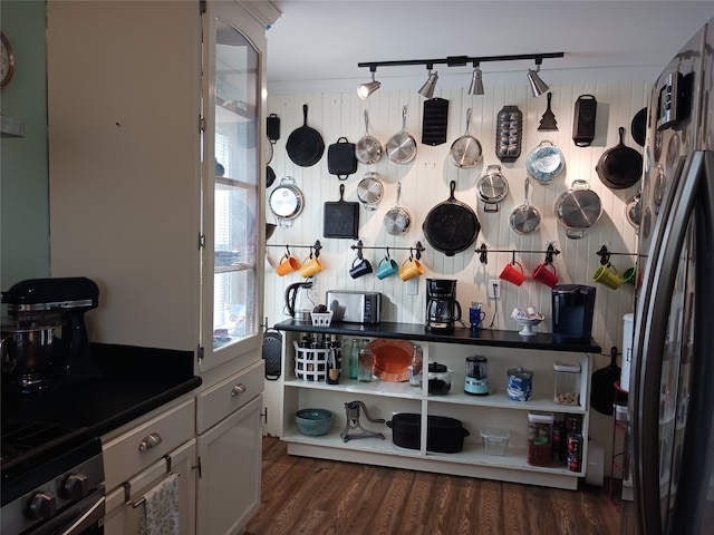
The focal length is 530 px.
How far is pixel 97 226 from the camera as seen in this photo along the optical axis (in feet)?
6.27

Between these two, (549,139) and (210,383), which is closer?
(210,383)

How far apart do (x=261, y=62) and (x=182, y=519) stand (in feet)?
5.98

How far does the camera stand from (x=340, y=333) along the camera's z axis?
3113mm

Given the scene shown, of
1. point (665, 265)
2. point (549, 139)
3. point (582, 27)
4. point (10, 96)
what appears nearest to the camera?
point (665, 265)

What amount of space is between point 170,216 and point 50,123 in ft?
1.91

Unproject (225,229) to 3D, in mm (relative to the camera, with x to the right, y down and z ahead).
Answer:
(-527, -155, 2111)

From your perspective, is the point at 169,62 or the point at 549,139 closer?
the point at 169,62

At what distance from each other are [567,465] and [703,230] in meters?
2.59

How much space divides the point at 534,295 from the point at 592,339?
410mm

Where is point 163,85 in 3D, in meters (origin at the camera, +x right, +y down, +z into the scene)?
(-0.68, -0.64, 1.83)

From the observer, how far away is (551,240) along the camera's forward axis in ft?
10.5

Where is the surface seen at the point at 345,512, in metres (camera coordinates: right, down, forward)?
(-0.06, 1.26, 2.70)

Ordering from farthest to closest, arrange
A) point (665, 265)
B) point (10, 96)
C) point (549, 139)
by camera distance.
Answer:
point (549, 139)
point (10, 96)
point (665, 265)

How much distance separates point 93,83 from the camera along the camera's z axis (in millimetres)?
1883

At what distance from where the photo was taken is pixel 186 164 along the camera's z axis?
183 cm

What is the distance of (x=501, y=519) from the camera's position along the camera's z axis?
265 cm

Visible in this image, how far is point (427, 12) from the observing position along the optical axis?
92.5 inches

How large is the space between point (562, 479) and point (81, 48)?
3.13 metres

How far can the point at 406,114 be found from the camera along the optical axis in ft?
11.1

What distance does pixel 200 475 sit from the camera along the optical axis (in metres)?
1.91

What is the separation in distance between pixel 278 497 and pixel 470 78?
2.65 metres

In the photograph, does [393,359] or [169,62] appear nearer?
[169,62]
